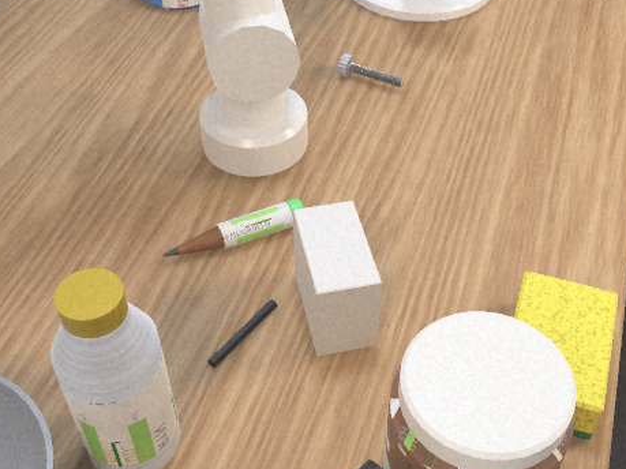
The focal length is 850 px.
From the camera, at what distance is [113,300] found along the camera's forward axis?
37.9 cm

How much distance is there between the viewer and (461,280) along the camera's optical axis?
0.550 m

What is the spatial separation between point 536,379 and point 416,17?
19.06 inches

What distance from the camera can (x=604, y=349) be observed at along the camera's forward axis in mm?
471

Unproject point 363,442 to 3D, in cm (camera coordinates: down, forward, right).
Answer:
(11.6, 46.9, 2.8)

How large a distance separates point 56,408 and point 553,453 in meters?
0.285

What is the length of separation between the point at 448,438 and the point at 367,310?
169 millimetres

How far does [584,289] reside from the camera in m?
0.502

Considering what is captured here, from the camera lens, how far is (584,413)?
451 millimetres

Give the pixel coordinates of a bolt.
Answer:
(351, 67)

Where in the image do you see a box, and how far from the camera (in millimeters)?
(336, 277), 473 millimeters

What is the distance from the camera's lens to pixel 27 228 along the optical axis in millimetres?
584

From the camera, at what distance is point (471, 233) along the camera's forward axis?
1.897 feet

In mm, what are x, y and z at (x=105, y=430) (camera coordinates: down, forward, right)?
(95, 418, -101)

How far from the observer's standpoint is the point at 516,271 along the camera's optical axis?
554 millimetres

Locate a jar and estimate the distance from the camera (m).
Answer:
(475,438), 0.321 m

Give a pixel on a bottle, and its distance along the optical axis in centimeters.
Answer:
(113,376), 39.2 centimeters
